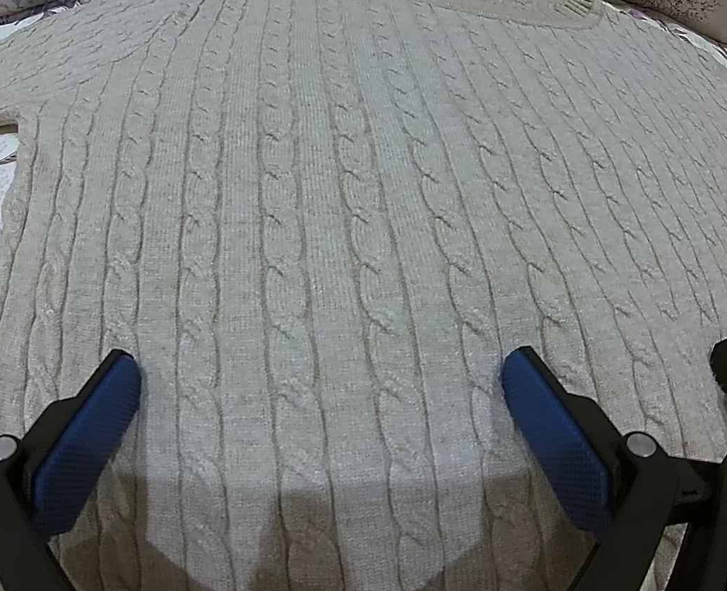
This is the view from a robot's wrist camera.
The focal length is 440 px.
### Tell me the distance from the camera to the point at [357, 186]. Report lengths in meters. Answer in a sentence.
The distance from the camera to the point at [357, 186] is 0.145 metres.

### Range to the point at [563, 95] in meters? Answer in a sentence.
The point at [563, 95] has a depth from the camera of 0.186 metres.

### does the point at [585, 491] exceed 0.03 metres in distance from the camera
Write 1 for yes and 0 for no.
1

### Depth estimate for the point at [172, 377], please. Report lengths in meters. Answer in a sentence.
The depth of the point at [172, 377] is 0.109 metres.

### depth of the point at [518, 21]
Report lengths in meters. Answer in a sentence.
From the lens, the point at [518, 21] is about 0.222 metres away.

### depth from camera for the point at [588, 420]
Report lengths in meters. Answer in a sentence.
The point at [588, 420] is at a depth of 0.081 metres.

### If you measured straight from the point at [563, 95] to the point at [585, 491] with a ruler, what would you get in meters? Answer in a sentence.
The Euclidean distance from the point at [563, 95] to the point at [585, 491] measures 0.189 metres.

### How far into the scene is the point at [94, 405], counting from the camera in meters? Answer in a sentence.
The distance between the lens and the point at [94, 405] is 0.082 metres.

